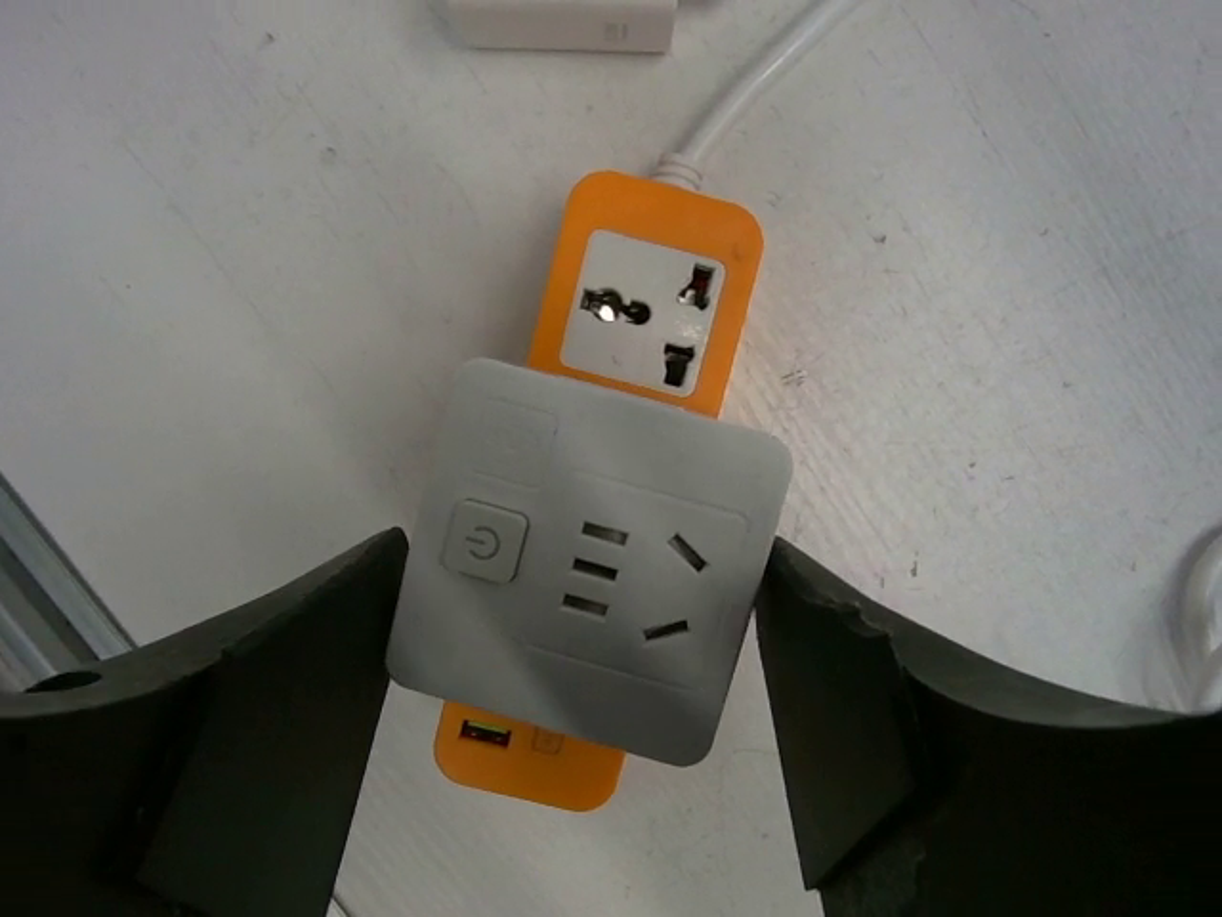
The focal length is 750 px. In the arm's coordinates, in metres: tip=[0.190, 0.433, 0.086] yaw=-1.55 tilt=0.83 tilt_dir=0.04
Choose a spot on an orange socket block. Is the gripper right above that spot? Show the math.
Orange socket block: pixel (493, 753)
Where the gripper would land: (579, 553)
Gap right in the image ≈ -0.024 m
Gap up in the image ≈ -0.060 m
Image right, in the arm's axes = (cos(yaw), sin(yaw)) = (cos(-1.55), sin(-1.55)) = (0.021, -1.000)
Image up, in the arm's axes = (-sin(yaw), cos(yaw)) = (1.000, 0.021)
Move = gap right * image right + gap up * image up = -0.024 * (0.021, -1.000) + (-0.060) * (1.000, 0.021) = (-0.061, 0.023) m
Target = tip + move = (0.190, 0.433) + (-0.061, 0.023) = (0.129, 0.456) m
Distance to move = sqrt((-0.061)^2 + 0.023^2) = 0.065 m
Lined up (within 0.02 m)? 0.065 >= 0.02, so no
